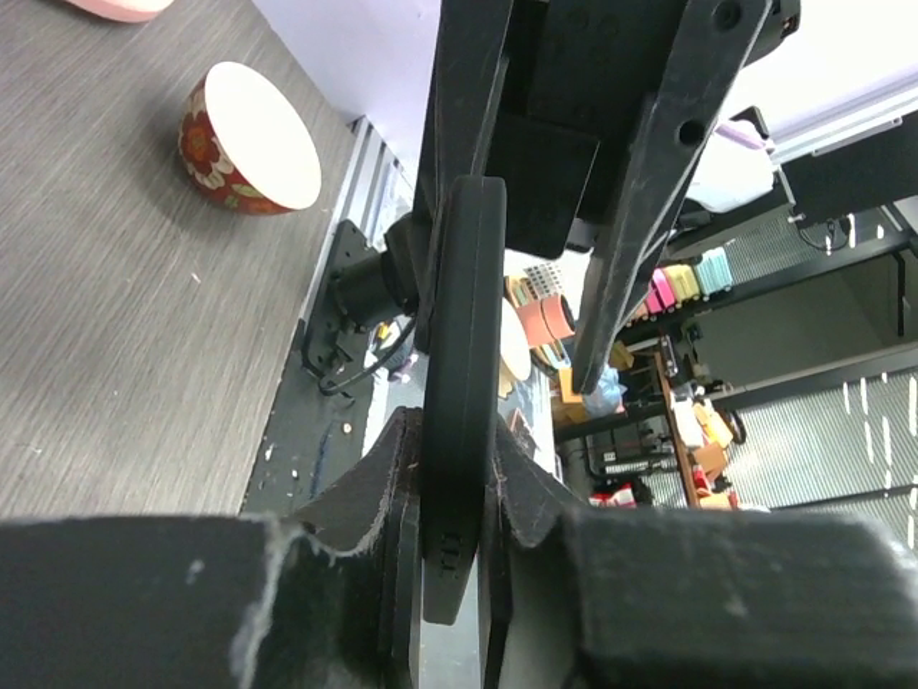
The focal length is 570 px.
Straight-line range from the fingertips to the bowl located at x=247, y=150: 34 centimeters.
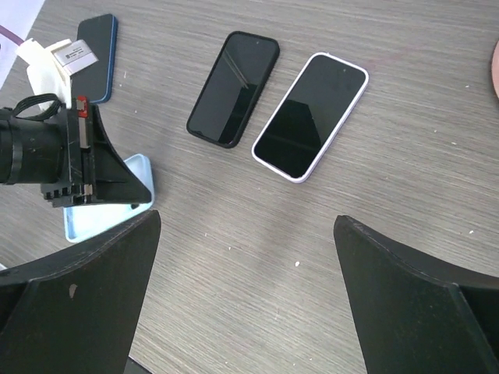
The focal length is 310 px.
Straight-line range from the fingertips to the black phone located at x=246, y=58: 30 centimeters.
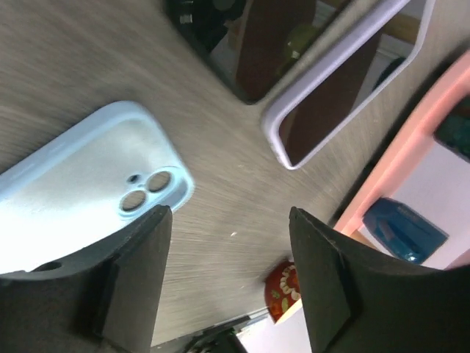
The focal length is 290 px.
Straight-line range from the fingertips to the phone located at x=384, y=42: 17 centimeters.
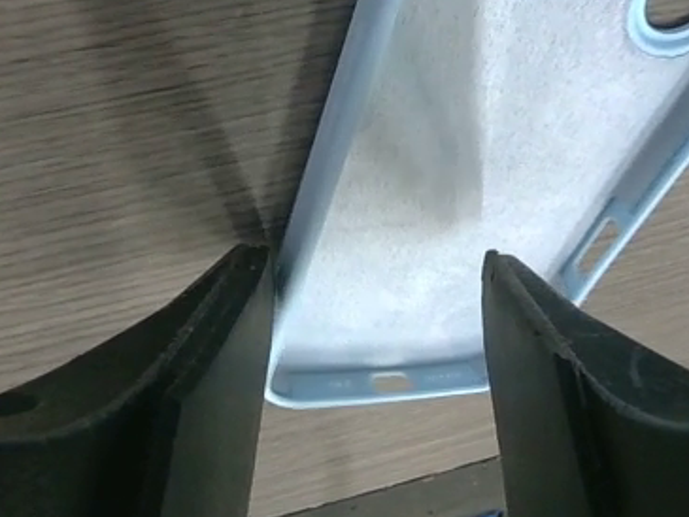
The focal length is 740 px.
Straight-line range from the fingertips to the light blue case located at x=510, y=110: 4 centimeters.
